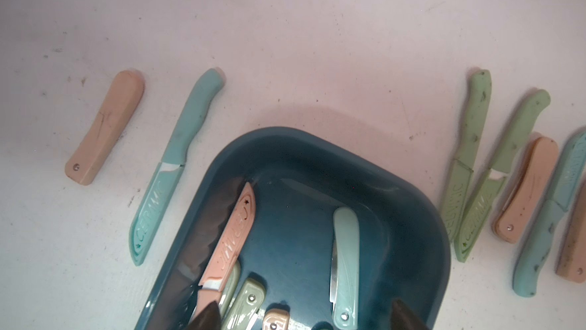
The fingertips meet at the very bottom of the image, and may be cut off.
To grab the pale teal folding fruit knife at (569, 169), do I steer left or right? right
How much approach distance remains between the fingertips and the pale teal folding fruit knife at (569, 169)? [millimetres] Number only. 141
